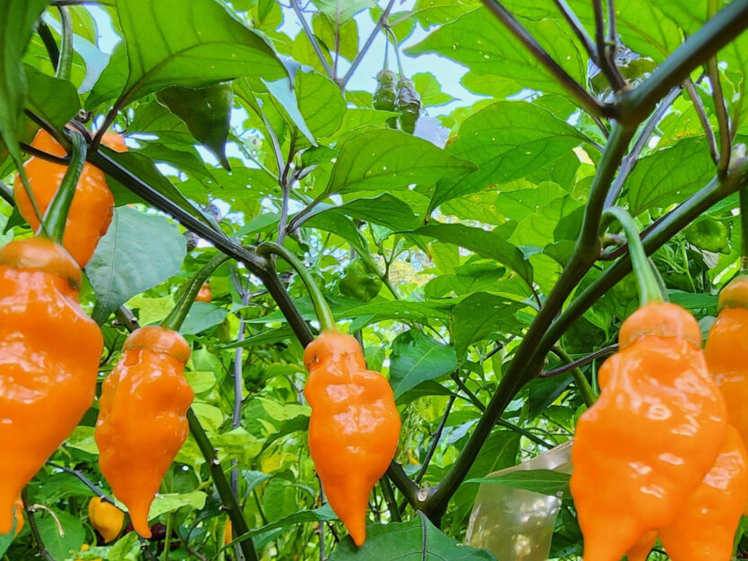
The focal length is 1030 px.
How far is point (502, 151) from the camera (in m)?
0.42
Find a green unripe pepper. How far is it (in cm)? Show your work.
Location: (203, 114)
Edges: (178, 85), (230, 168)
Size in pixels = √((230 - 178)² + (168 - 85)²) = 98 px
Real size ≈ 3.5 cm
Distance = focal length × real size / size in pixels = 1030 × 3.5 / 98 = 36.8 cm
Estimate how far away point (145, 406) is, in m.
0.32
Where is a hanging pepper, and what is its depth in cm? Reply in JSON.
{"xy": [644, 427], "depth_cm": 24.2}
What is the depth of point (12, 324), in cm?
26.3
